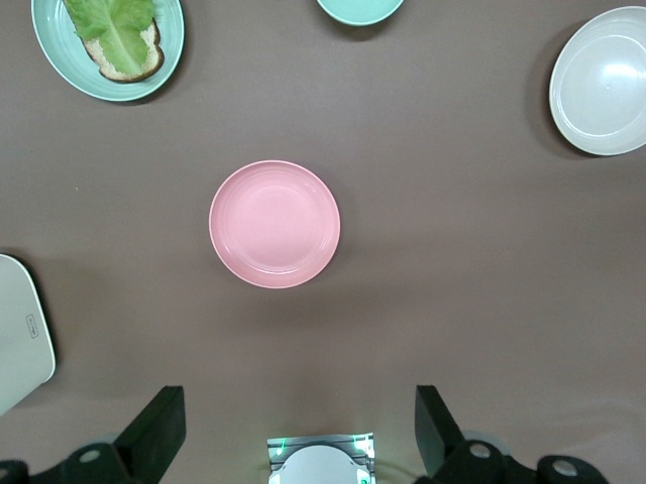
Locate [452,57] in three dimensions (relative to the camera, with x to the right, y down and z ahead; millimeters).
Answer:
(183, -272, 561)

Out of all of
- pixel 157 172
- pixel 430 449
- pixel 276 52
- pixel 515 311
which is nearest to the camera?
pixel 430 449

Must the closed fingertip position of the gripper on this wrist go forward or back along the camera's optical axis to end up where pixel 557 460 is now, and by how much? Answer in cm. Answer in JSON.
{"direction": "back", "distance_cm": 6.6}

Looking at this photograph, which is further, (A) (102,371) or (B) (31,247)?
(A) (102,371)

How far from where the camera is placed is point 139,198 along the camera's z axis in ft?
1.984

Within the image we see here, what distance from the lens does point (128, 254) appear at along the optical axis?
0.627 meters

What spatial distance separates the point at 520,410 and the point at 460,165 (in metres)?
0.462

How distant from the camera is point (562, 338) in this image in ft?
2.207

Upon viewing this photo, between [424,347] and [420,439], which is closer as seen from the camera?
[420,439]

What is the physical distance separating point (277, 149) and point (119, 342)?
42.4 centimetres

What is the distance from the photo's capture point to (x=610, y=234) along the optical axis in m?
0.628

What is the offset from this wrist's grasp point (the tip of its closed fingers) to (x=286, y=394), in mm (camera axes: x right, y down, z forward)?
(-61, 201, 528)

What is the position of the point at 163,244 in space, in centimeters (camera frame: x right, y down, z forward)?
(-26.1, -0.3, 62.4)

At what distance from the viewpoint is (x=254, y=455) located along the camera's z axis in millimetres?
724

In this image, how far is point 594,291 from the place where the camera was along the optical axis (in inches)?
25.67

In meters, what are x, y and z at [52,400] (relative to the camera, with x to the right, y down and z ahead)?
(-0.487, 0.276, 0.691)

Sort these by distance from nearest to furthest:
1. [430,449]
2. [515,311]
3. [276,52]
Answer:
[430,449] < [276,52] < [515,311]

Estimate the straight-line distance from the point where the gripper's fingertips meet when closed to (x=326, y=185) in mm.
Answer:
468

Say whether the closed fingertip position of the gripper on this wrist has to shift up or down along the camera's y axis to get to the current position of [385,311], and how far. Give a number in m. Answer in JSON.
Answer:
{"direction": "down", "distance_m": 0.046}

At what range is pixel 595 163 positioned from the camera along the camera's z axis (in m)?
0.600

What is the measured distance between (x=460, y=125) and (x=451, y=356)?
1.263ft

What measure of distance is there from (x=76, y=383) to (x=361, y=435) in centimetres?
51.8

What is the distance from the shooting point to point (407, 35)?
0.553 meters

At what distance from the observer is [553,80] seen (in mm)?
550

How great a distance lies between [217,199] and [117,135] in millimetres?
177

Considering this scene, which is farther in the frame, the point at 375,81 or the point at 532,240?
the point at 532,240

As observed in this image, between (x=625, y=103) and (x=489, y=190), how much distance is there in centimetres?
22.5
